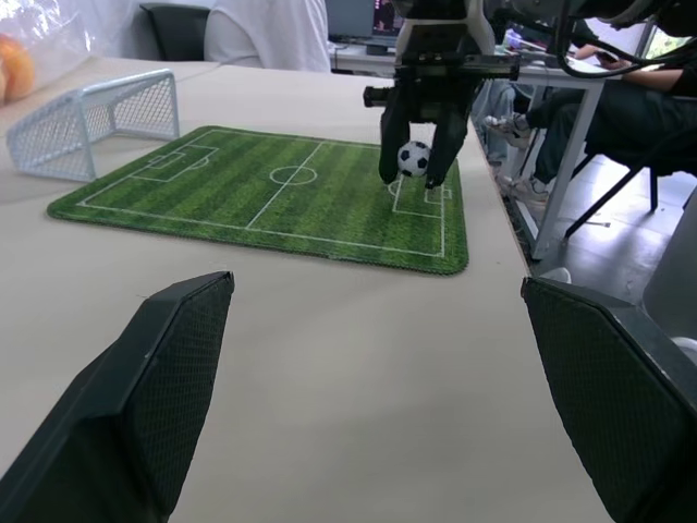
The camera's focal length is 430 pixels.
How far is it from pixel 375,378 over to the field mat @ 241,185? Approximately 18.3 cm.
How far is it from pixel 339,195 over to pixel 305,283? Approximately 9.9 cm.
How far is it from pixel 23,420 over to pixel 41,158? Approximately 24.3 cm.
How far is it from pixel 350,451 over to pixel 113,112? Approximately 36.5 cm.
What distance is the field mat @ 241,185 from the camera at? 28.6 cm from the camera.
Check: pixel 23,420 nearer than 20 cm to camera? yep
